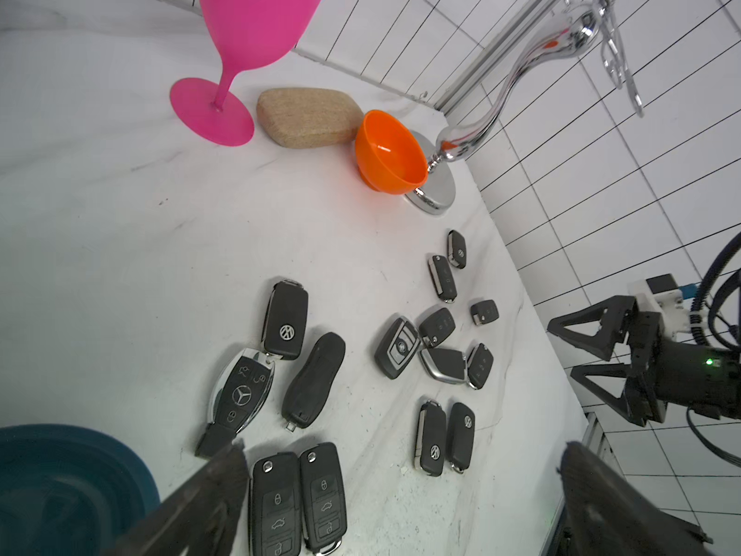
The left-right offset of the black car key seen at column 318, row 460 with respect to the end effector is 6 cm left.
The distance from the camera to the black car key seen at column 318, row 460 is 25 cm.
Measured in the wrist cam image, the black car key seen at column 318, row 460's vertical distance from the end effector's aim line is 14 cm down.
